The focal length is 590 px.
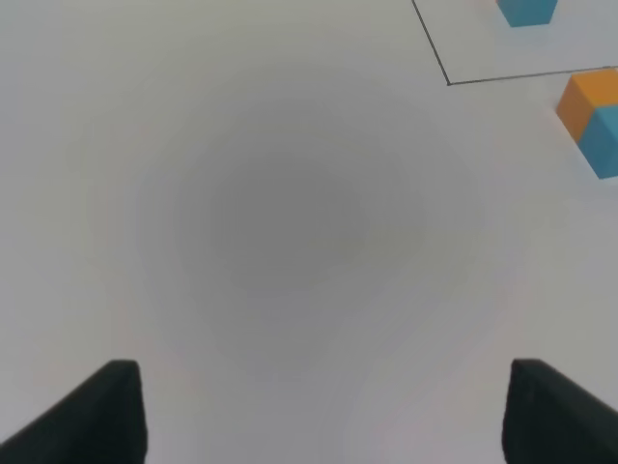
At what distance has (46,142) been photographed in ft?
1.63

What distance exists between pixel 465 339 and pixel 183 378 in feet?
0.59

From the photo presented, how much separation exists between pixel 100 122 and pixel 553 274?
15.02 inches

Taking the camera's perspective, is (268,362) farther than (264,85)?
No

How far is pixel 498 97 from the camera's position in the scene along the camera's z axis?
1.678ft

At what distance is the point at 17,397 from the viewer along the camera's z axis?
36.3 centimetres

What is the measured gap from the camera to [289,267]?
1.362 feet

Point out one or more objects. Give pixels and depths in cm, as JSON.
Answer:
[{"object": "orange block", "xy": [589, 100], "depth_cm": 46.5}]

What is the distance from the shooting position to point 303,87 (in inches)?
20.72

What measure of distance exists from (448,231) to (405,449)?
0.16 m

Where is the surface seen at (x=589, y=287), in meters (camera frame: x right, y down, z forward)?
(0.189, 0.039, 0.398)

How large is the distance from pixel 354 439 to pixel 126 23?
18.06 inches

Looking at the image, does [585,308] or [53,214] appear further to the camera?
[53,214]

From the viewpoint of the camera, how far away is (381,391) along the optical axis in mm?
360

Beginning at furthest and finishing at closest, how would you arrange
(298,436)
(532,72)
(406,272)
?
(532,72) → (406,272) → (298,436)

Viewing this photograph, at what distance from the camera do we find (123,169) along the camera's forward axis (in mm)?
475

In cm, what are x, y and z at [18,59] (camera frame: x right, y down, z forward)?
(-27.5, -16.1, 56.3)

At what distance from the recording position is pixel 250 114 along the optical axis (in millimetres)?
509
